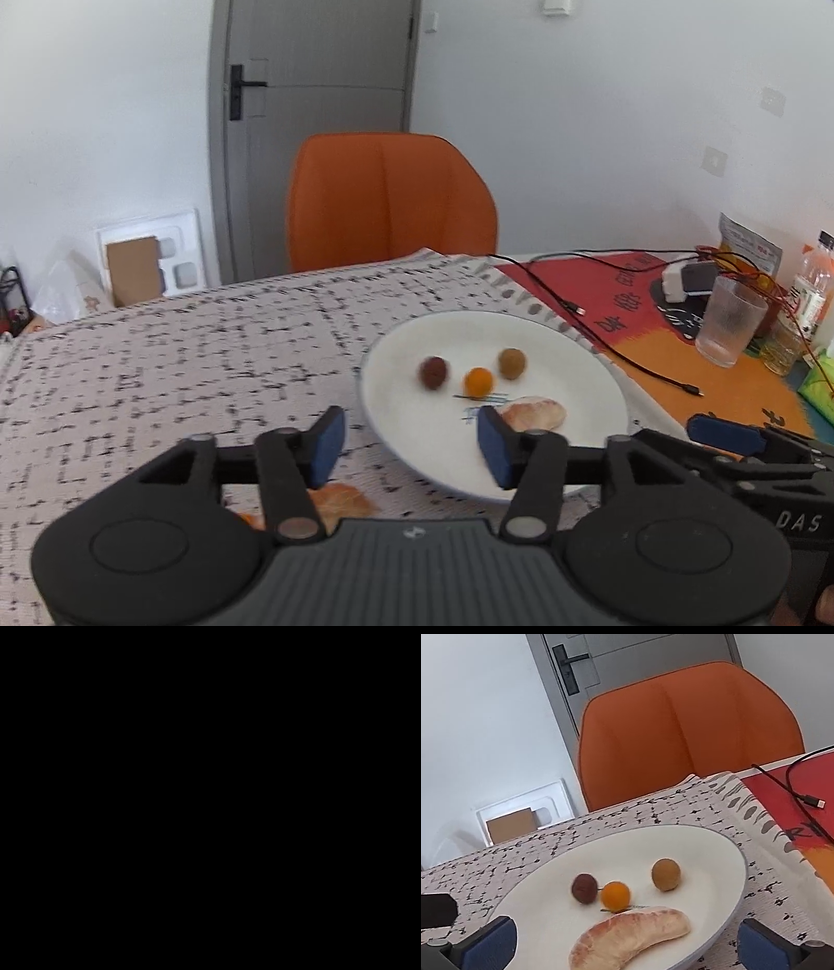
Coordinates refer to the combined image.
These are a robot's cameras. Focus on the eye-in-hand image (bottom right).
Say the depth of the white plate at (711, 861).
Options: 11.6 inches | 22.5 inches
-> 11.6 inches
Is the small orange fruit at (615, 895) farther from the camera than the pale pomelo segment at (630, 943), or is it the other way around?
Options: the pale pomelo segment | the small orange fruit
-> the small orange fruit
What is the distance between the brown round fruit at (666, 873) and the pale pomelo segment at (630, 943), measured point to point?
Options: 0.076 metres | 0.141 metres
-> 0.076 metres
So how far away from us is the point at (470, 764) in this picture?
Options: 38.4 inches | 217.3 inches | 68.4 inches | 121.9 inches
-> 68.4 inches
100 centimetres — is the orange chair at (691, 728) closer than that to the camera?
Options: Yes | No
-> Yes
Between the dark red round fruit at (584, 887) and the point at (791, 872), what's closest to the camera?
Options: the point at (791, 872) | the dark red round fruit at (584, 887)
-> the point at (791, 872)
